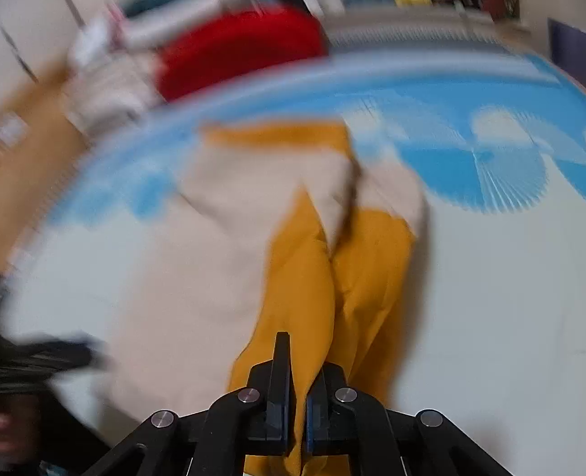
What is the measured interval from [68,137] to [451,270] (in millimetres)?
1516

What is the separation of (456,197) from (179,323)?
1.309ft

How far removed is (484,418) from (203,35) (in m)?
1.088

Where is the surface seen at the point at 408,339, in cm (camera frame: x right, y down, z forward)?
(11.4, 9.7, 24.3)

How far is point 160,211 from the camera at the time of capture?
519mm

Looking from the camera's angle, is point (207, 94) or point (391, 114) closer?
point (391, 114)

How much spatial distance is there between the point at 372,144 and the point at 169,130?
0.671m

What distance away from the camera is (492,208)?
11.92 inches

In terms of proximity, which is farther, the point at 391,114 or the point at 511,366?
the point at 391,114

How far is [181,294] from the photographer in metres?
0.342

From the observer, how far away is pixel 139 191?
0.617m

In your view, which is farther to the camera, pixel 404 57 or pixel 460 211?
pixel 404 57

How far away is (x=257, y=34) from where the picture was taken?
66.6 cm

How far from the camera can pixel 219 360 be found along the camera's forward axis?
0.267m

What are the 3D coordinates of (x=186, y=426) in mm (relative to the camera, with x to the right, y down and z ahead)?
(-31, 54, 63)

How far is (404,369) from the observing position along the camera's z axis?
0.226 meters

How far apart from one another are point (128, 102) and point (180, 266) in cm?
87.0

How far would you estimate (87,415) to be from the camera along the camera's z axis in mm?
266

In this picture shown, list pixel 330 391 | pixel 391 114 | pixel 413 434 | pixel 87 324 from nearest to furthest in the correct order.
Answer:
pixel 413 434
pixel 330 391
pixel 87 324
pixel 391 114

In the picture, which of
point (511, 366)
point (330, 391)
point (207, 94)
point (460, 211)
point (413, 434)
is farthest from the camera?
point (207, 94)

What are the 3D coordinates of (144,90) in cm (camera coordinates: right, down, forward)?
(-56.2, -58.1, 85.5)

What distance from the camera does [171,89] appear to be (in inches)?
32.60

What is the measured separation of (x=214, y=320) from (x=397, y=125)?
1.492 ft
